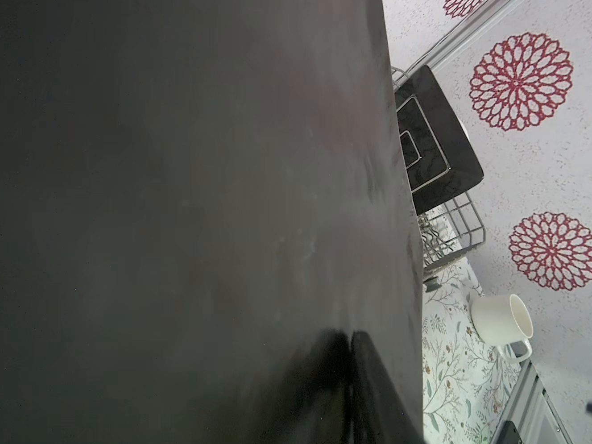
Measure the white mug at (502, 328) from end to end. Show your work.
Real size ≈ 11.3 cm
Edge pixels: (476, 330), (532, 327)
Size in pixels = √((532 − 476)² + (330 − 327)²) = 56 px
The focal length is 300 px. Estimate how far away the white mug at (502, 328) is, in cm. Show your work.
Distance = focal length × real size / size in pixels = 300 × 11.3 / 56 = 60.5 cm
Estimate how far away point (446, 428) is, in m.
0.486
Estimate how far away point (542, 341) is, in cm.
72.5
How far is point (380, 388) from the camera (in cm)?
6.3
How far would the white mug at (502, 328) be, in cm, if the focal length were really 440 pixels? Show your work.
Distance = focal length × real size / size in pixels = 440 × 11.3 / 56 = 88.8 cm
